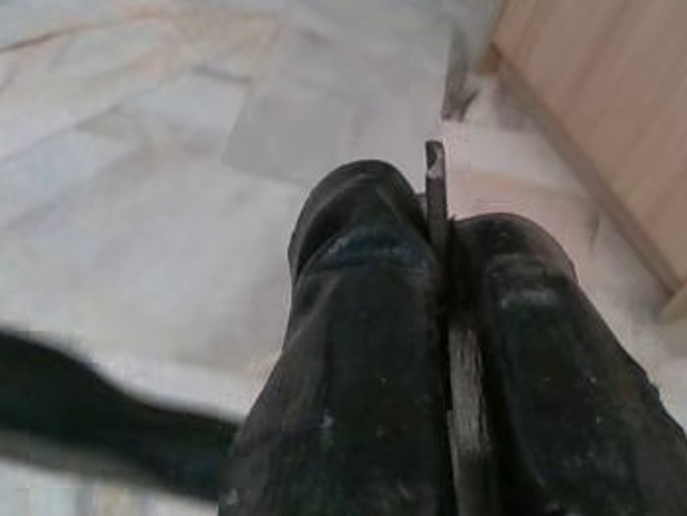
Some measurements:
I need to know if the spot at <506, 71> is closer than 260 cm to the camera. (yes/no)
Yes.
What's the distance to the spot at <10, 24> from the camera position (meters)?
1.307 m.
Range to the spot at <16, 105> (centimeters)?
120.6 cm.
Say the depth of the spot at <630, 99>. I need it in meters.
1.125 m.
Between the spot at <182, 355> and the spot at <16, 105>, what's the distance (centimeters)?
49.0 cm.
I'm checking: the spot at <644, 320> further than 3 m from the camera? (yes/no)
No.
